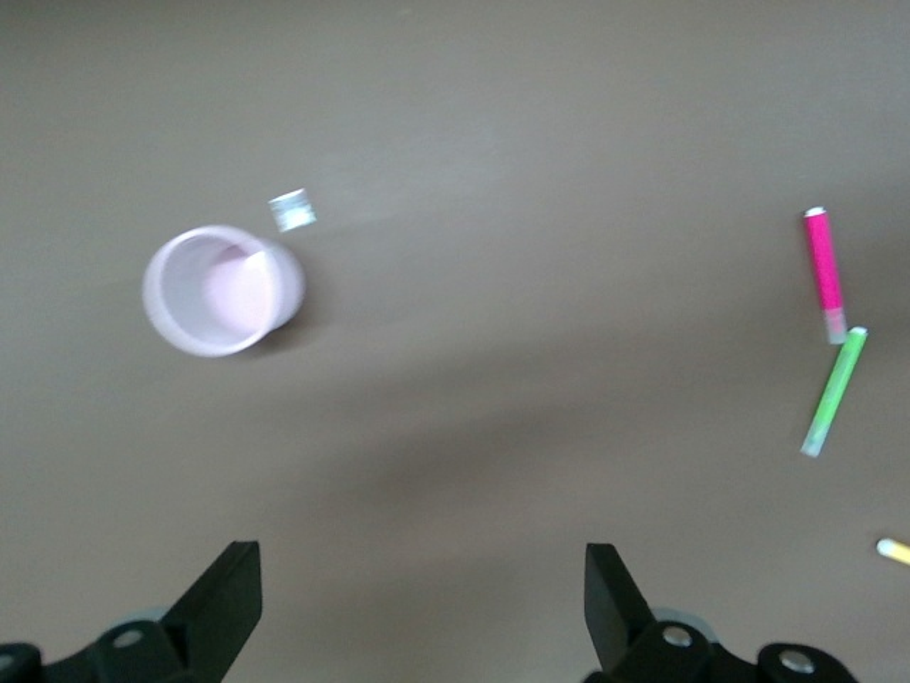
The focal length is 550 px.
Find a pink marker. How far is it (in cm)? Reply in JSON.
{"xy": [816, 216], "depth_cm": 50.0}
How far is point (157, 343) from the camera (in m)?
0.475
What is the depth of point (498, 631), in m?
0.541
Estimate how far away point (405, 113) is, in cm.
45.7
